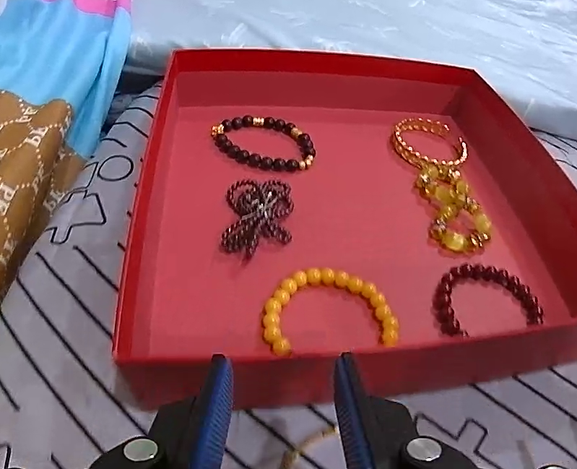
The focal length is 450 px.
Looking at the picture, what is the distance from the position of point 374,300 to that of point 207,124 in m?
0.178

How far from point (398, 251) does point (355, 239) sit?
0.081ft

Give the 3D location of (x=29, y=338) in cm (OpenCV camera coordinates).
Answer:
(-12.2, 4.8, 18.0)

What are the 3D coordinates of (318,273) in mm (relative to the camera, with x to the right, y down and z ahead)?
(15, 19, 219)

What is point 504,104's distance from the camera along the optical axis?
0.949ft

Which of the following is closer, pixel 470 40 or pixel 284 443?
pixel 284 443

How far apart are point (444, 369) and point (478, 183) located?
0.173 m

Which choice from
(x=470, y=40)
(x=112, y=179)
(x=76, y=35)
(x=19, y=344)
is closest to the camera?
(x=19, y=344)

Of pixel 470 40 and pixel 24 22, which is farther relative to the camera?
pixel 470 40

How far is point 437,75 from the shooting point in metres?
0.328

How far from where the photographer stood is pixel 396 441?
82 millimetres

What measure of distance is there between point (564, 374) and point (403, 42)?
1.007ft

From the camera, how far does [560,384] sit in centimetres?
18.8

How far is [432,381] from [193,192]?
170 millimetres

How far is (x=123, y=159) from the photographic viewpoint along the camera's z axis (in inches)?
10.86

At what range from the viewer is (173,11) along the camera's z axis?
0.366 m

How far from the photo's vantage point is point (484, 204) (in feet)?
0.919

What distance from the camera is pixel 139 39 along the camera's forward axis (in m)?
0.332

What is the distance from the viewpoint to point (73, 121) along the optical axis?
0.283m

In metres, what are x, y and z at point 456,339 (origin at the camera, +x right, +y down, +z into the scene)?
(0.060, 0.037, 0.147)

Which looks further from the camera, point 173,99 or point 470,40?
point 470,40

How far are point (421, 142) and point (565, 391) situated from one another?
0.206 metres

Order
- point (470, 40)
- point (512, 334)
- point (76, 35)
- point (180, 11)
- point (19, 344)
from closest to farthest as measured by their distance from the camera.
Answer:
point (512, 334)
point (19, 344)
point (76, 35)
point (180, 11)
point (470, 40)
